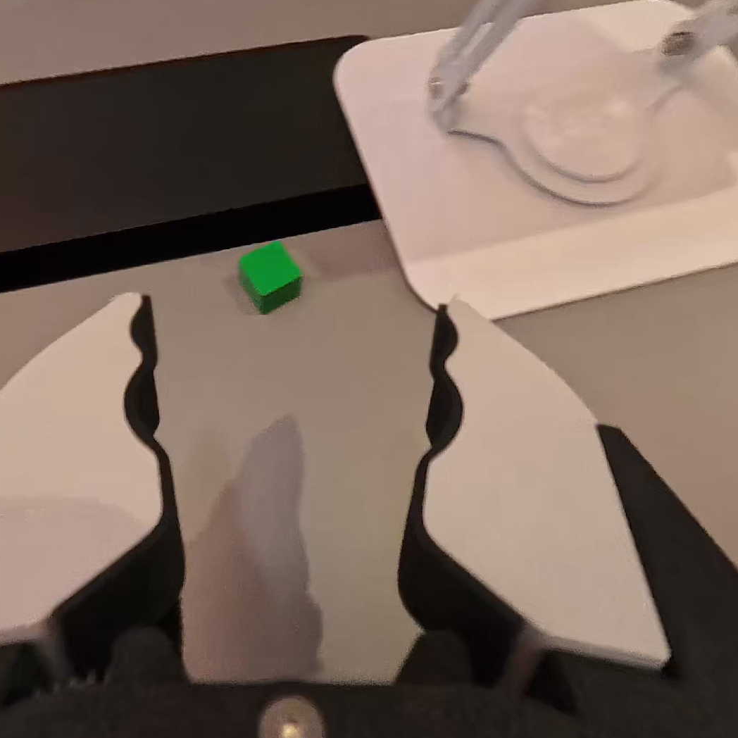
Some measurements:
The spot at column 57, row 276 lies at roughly 0.236 metres from the camera.
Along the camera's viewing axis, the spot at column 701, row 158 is 0.314 metres out.
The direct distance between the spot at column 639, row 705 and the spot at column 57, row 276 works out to 0.253 metres.
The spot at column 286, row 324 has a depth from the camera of 0.246 metres.
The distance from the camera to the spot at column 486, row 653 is 0.072 metres.
